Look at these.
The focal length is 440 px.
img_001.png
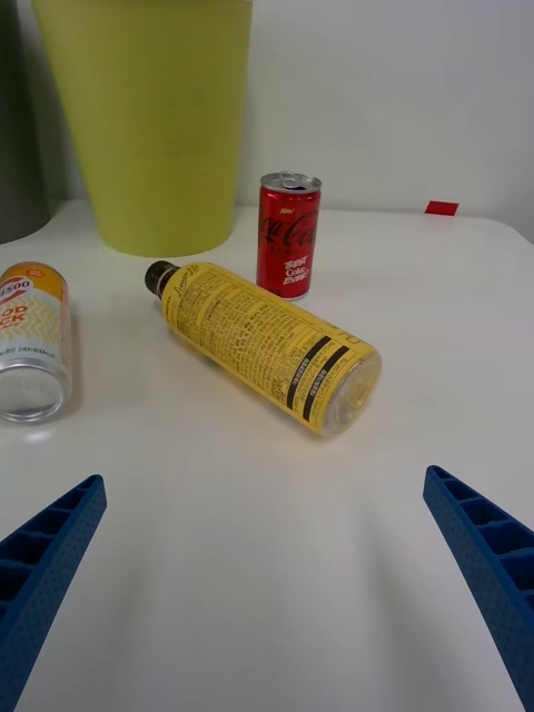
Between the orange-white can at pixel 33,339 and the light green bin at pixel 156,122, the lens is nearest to the orange-white can.
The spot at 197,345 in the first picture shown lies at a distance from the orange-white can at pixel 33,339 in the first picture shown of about 0.11 metres.
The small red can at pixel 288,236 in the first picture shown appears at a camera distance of 0.37 metres.
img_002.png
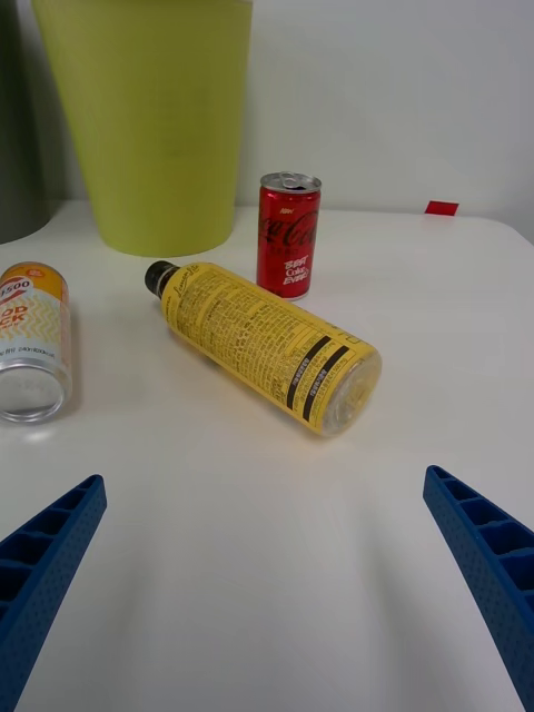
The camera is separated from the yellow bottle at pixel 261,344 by 0.27 metres.
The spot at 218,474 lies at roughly 0.26 metres from the camera.
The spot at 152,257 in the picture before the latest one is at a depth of 0.47 metres.
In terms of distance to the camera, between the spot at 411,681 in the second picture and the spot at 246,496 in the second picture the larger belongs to the spot at 246,496 in the second picture.
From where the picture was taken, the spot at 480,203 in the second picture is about 0.63 metres away.
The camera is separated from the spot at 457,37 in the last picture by 0.50 metres.
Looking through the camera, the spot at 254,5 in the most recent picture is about 0.48 metres away.
